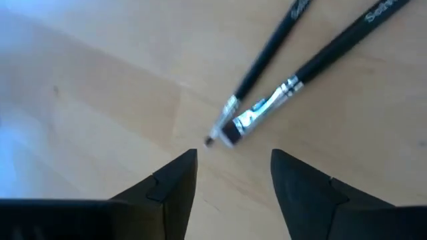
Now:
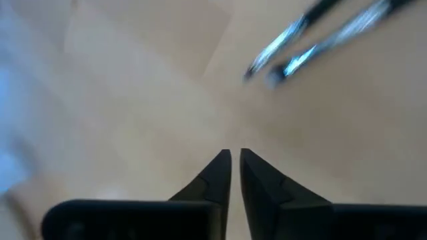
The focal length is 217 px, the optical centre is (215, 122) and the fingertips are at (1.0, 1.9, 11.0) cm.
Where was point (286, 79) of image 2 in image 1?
[240, 141]
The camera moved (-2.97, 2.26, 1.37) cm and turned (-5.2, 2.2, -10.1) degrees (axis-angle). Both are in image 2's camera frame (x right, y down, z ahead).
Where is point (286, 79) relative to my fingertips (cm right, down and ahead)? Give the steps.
Same point in image 1: (240, 141)
Lens distortion: small
Without the rotation = (240, 141) rotated by (5.2, -2.2, 10.1) degrees = (230, 125)
Parallax in x = 230 - 286 = -56 px
Pixels from centre = 230 - 215 = 15 px
Depth = (focal length * move right - pixels from centre * move ahead) / parallax = (217 * (-2.97) - 15 * 1.37) / (-56) = (-644.49 - 20.55) / (-56) = -665.04 / (-56) = 11.9 cm
Right of the camera = (x - centre x) * depth / focal length = (286 - 215) * 11.9 / 217 = 3.9 cm
Down from the camera = (y - centre y) * depth / focal length = (79 - 122) * 11.9 / 217 = -2.4 cm
From the fingertips = (right, down, depth) - fingertips = (3.9, -2.4, 11.9) - (1.0, 1.9, 11.0) = (2.9, -4.3, 0.9) cm
Would the fingertips close on that exact spot? no
